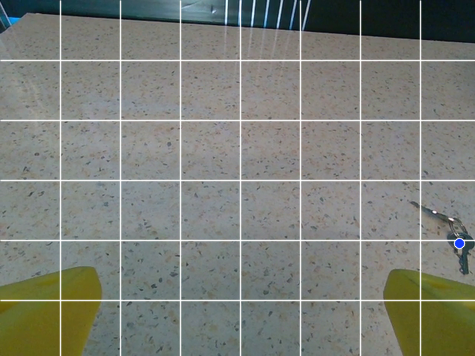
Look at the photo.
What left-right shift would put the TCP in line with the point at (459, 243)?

Right: 14.5 cm.

